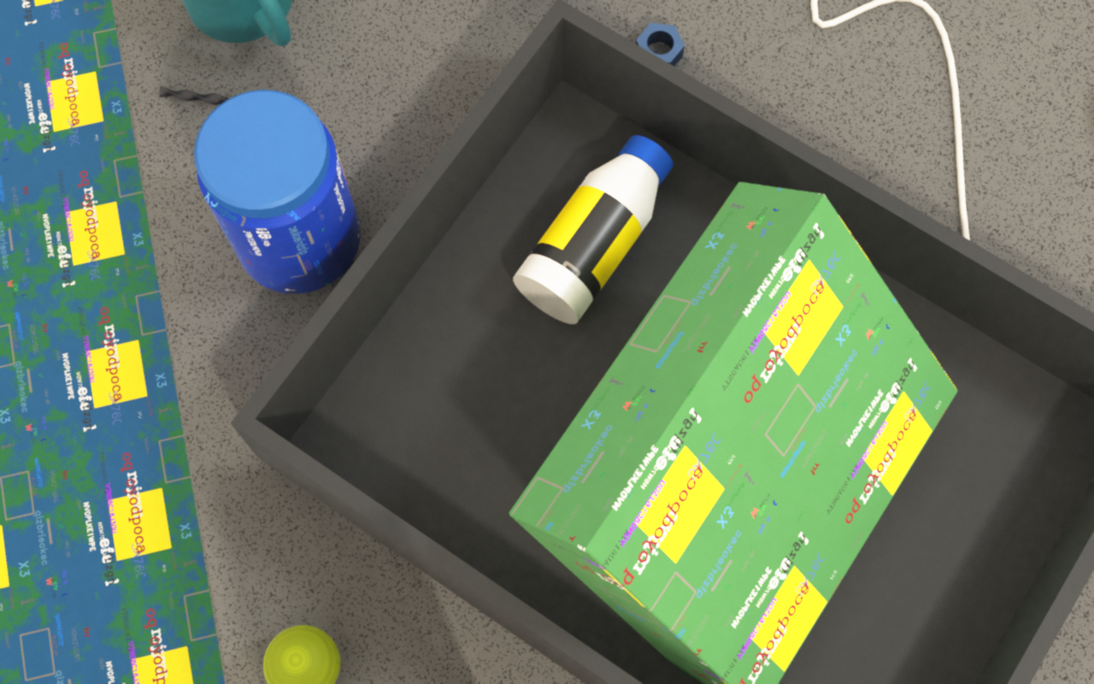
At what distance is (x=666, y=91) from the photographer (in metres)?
0.818

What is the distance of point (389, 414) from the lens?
821 mm

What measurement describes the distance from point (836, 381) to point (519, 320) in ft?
0.659

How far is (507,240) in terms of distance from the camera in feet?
2.801

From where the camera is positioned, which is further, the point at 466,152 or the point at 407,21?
the point at 407,21

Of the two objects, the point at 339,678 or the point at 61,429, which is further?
the point at 61,429

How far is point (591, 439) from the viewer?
0.677 meters

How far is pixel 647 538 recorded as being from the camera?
0.658 m

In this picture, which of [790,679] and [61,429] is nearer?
[790,679]

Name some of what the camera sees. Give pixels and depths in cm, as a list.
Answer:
- box [742, 440]: 68.5 cm

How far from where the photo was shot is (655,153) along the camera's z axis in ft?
2.727

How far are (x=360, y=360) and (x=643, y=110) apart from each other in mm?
221

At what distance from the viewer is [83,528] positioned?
1.738 m

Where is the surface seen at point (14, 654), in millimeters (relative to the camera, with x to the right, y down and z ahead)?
(-619, 363, 1692)

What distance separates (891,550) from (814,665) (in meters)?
0.077

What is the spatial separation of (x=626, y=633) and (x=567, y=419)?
123 millimetres

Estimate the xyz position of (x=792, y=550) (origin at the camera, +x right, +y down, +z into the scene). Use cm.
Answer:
(12.2, 10.3, 72.3)

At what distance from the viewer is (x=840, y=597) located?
2.581 feet
